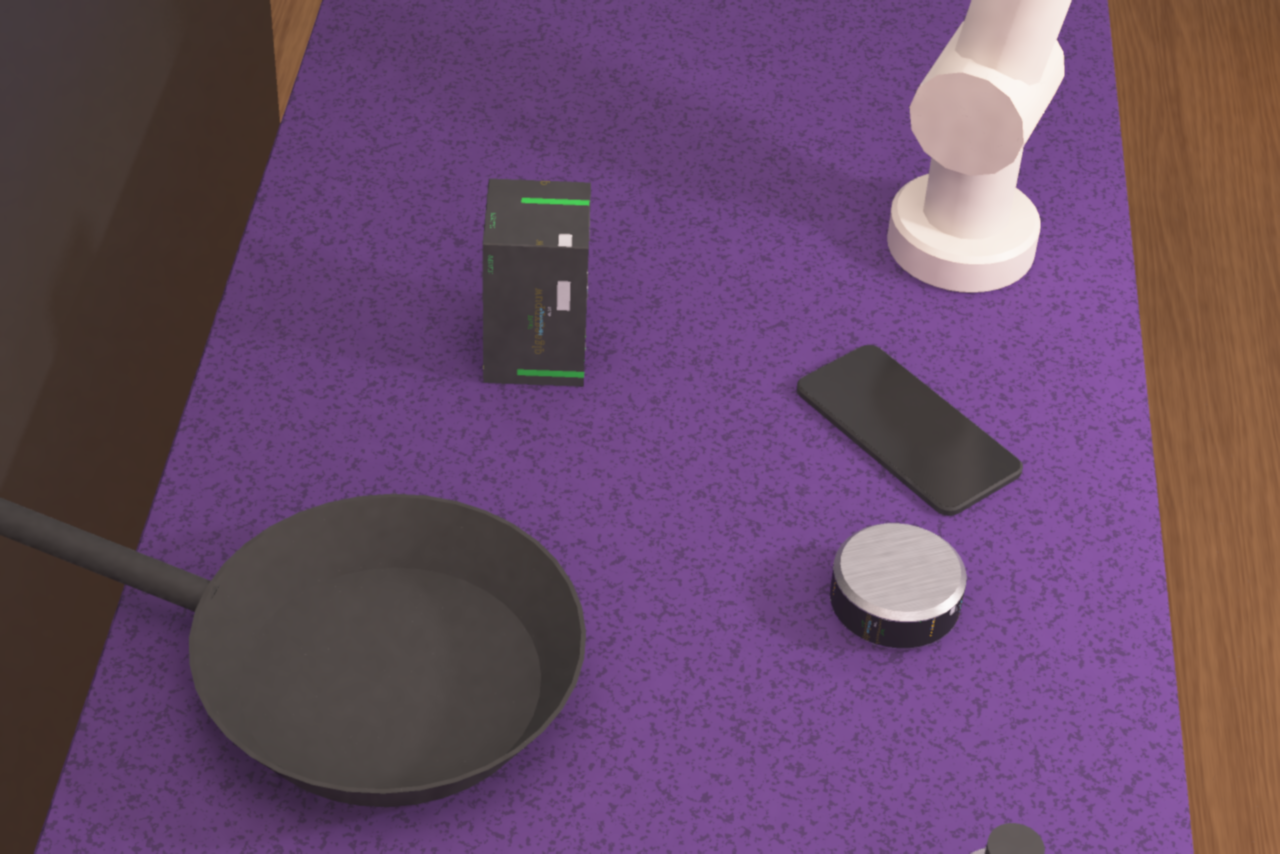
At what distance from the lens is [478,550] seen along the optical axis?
1499 mm

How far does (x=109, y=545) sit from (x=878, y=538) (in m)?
0.49

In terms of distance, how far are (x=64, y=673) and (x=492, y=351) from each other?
47.7 centimetres

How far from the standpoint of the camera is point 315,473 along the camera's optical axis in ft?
5.17

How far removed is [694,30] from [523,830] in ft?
2.76

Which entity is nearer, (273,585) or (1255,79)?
(273,585)

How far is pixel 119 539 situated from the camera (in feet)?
6.46

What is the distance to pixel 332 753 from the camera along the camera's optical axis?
1401 millimetres

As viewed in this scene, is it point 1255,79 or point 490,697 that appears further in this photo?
point 1255,79

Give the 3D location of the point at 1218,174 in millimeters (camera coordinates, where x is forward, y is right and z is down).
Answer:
(3353, 832, -363)

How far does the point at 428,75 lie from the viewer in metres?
1.91

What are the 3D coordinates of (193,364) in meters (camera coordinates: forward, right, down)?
(2.181, -0.417, -0.058)

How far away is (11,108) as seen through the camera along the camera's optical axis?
1576 mm

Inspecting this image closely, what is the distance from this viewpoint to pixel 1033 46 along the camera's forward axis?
1.61m

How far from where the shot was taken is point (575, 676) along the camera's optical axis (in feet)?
4.59

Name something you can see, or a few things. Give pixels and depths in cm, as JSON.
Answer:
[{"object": "box", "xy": [535, 282], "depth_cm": 158.3}, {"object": "phone", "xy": [909, 429], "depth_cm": 162.0}]

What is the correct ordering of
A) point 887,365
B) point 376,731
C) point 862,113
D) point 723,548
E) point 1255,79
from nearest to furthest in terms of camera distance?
point 376,731, point 723,548, point 887,365, point 862,113, point 1255,79

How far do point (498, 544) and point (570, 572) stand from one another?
2.25 inches
